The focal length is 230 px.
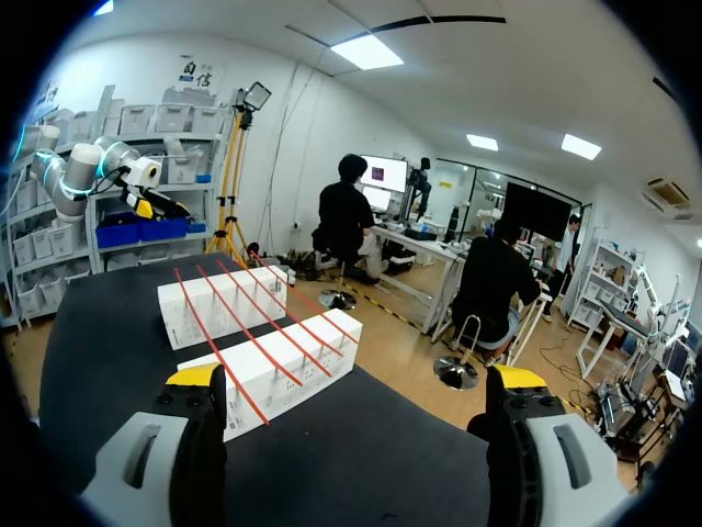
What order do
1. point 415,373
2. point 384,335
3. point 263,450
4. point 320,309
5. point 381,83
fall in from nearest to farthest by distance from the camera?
1. point 263,450
2. point 415,373
3. point 384,335
4. point 320,309
5. point 381,83

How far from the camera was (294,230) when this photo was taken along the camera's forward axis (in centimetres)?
304.0

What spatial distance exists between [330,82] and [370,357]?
133.67 inches

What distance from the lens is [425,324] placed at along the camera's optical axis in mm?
1925

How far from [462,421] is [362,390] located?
1.189 meters

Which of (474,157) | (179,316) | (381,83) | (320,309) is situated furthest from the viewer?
(474,157)

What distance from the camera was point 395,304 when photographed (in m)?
2.387

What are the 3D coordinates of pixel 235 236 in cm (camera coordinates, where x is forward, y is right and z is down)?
(234.9, -137.5, -35.9)

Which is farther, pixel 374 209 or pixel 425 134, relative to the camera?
pixel 425 134

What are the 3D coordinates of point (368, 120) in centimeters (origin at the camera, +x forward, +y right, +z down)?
(329.7, 18.7, -247.1)

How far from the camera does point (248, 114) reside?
1.519 m

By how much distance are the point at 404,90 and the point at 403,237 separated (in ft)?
7.835

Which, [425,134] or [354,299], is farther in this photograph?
[425,134]

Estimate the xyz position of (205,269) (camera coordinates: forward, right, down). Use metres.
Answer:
(0.642, -0.495, 0.004)

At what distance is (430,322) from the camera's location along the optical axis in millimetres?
1886

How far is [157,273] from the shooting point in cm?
53.6

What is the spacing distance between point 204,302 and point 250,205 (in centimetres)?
239.8

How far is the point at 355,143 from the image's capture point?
3319 mm

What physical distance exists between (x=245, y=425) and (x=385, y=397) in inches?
9.21

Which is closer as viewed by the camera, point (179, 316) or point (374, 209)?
point (179, 316)

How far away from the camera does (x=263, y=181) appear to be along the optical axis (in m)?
2.425

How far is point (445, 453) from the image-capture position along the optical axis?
0.247 m

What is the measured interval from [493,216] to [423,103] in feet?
6.737
